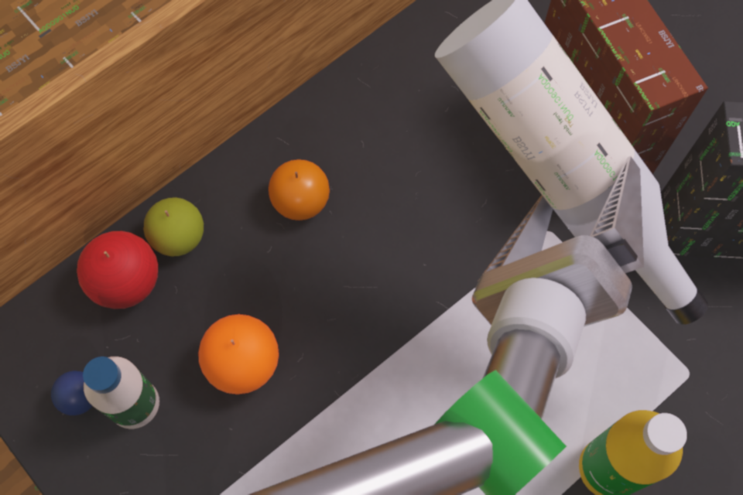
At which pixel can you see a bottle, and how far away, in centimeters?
(633, 453), 71.5 centimeters

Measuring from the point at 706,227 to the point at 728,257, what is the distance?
0.088 m

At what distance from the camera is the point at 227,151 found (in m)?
0.985

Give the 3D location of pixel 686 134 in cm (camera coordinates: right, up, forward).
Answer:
(35.5, 12.8, 99.5)

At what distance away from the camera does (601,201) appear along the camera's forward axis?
0.655m

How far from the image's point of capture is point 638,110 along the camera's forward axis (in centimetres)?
78.7

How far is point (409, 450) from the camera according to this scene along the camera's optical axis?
0.464 metres

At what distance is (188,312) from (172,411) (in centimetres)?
10.3

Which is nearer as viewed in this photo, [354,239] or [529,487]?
[529,487]

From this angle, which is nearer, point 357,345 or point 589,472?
point 589,472

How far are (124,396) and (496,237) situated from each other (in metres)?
0.414

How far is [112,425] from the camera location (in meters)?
0.868

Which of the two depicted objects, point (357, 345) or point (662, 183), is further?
point (662, 183)

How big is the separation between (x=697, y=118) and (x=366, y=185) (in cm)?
38.5

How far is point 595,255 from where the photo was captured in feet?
1.803

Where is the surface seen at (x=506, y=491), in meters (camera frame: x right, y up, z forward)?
(0.073, -0.131, 0.475)

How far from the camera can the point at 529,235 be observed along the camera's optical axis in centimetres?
66.9

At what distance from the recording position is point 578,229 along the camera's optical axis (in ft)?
2.232
